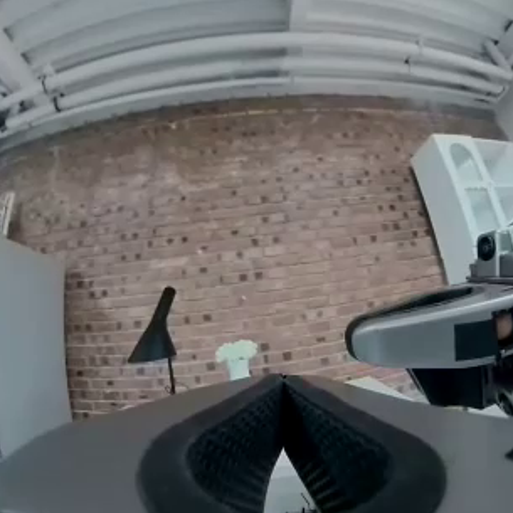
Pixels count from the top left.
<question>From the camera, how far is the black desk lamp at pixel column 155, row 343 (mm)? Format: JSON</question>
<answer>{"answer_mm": 662}</answer>
